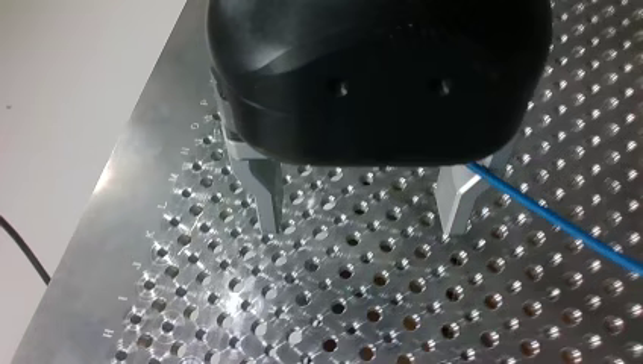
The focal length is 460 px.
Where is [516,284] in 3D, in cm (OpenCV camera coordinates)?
(10.3, 5.0, 25.0)

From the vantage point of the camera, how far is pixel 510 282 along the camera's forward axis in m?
0.25

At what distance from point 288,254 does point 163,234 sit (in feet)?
0.26

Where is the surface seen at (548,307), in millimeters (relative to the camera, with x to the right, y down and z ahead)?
(117, 61, 244)

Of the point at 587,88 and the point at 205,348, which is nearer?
the point at 205,348

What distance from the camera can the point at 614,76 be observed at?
0.986 feet

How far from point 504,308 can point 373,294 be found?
2.71 inches

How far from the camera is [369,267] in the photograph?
0.26 meters

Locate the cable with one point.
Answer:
(560, 223)

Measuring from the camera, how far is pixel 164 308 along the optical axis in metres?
0.26

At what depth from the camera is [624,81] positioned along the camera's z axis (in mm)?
298

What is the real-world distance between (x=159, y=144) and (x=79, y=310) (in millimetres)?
113

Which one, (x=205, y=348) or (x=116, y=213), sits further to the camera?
(x=116, y=213)

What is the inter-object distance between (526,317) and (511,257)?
0.109 ft

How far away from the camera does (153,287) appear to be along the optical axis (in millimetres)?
268

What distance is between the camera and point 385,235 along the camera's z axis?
0.880 feet

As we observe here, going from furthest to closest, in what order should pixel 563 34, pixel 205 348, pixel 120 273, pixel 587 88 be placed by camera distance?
pixel 563 34
pixel 587 88
pixel 120 273
pixel 205 348

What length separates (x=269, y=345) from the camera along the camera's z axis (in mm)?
248
